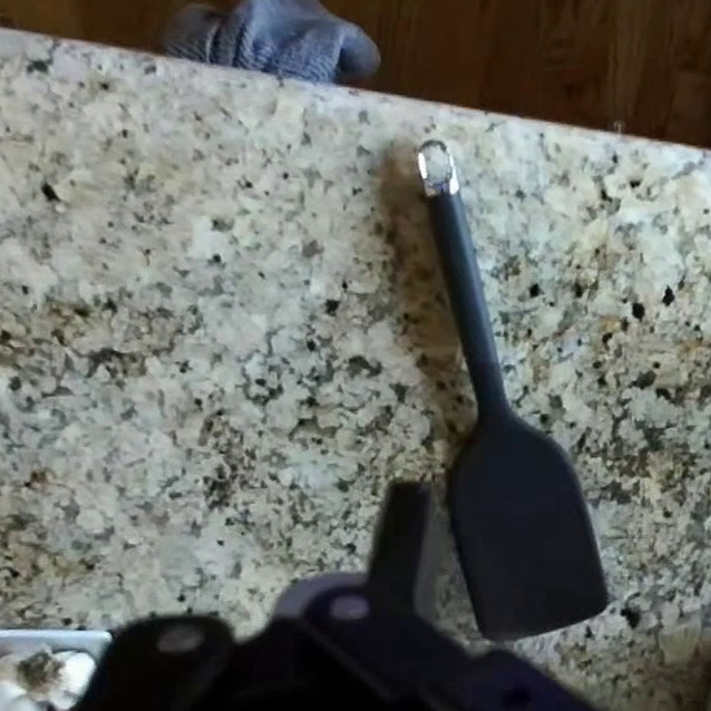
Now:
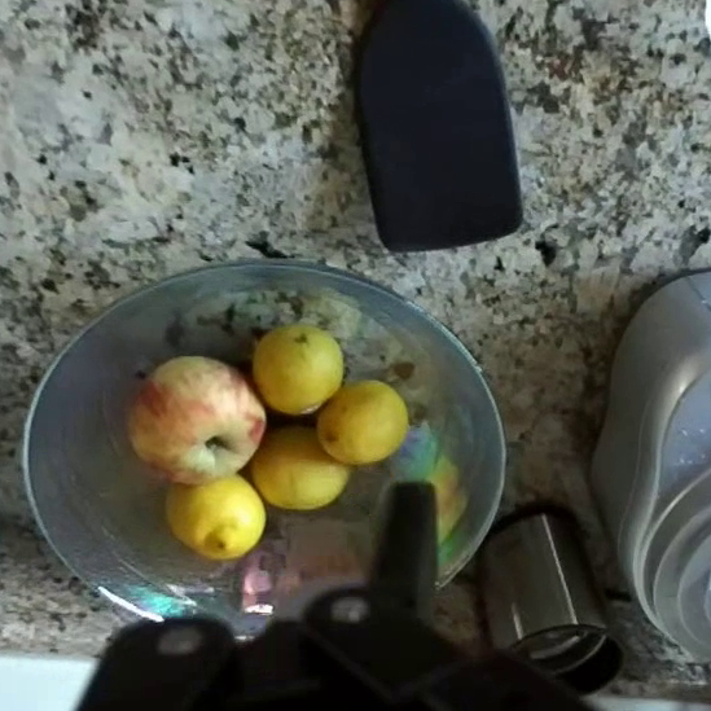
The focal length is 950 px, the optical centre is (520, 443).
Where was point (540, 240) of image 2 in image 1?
[624, 607]
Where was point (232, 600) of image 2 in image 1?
out of view
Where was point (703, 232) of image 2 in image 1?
out of view
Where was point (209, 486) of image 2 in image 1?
out of view
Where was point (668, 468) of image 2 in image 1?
out of view
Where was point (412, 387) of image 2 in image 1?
out of view
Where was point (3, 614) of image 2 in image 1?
out of view
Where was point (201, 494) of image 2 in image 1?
out of view
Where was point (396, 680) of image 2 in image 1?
on the gripper
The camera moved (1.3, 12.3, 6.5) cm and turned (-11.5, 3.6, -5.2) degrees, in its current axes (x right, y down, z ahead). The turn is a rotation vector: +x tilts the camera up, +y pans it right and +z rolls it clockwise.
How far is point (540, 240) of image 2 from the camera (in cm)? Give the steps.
In image 1: (624, 607)
Lens distortion: small
Without the rotation = (624, 607) rotated by (11.5, -3.6, 5.2) degrees = (556, 420)
Parallax in y = 420 − 240 = 180 px
Pixels from centre = 420 − 443 = -23 px
Depth = (focal length × move down − pixels from centre × move ahead) ÷ parallax = (950 × 12.3 − (-23) × 6.5) ÷ 180 = (11685 − (-149.5)) ÷ 180 = 11834.5 ÷ 180 = 65.7 cm
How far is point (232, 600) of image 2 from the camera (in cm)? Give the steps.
In image 1: out of view, so can't triangulate
Depth ≈ 62.0 cm
